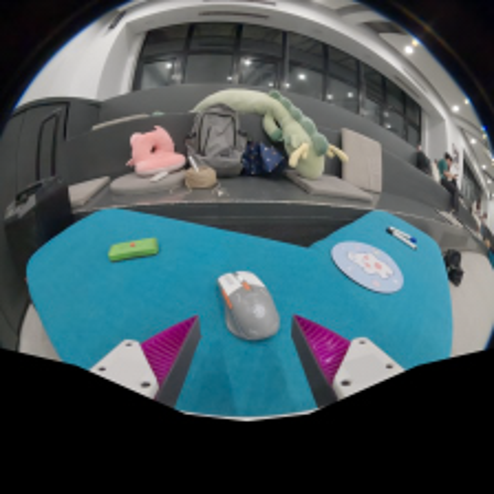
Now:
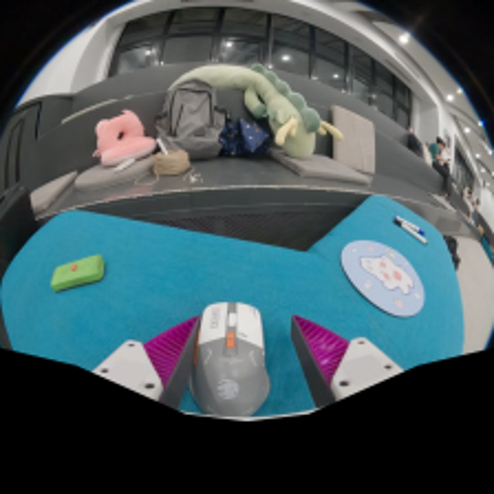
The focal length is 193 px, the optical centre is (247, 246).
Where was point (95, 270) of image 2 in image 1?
[152, 246]
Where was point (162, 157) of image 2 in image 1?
[193, 173]
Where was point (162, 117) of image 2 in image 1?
[191, 137]
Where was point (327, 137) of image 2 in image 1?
[336, 159]
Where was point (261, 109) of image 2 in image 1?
[277, 133]
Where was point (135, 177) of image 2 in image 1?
[170, 187]
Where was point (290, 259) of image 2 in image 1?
[293, 249]
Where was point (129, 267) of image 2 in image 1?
[178, 248]
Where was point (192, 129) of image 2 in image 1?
[219, 149]
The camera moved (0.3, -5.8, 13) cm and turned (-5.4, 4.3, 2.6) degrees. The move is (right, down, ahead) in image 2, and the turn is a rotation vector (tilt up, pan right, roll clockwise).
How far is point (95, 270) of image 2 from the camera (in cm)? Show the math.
Same point in image 1: (152, 246)
Lens distortion: too large to triangulate
Depth: about 21.1 cm
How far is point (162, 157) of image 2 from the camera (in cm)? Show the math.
Same point in image 1: (193, 173)
Lens distortion: too large to triangulate
Depth: about 61.5 cm
